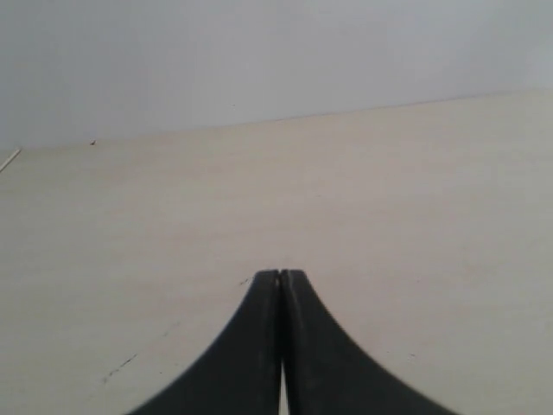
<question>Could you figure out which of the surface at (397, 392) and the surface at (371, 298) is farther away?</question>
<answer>The surface at (371, 298), it's more distant.</answer>
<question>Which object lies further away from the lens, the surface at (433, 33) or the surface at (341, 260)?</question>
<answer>Farther: the surface at (433, 33)</answer>
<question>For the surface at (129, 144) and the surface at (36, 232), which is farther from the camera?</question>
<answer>It would be the surface at (129, 144).</answer>
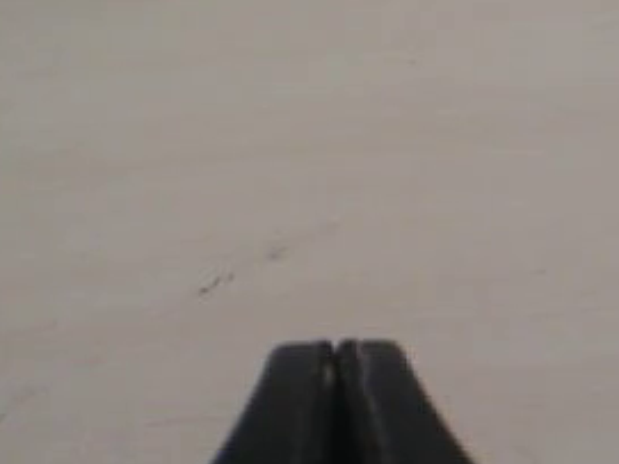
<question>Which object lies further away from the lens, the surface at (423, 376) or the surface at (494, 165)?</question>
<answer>Farther: the surface at (494, 165)</answer>
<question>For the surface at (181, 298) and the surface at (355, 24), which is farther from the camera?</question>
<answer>It would be the surface at (355, 24).</answer>
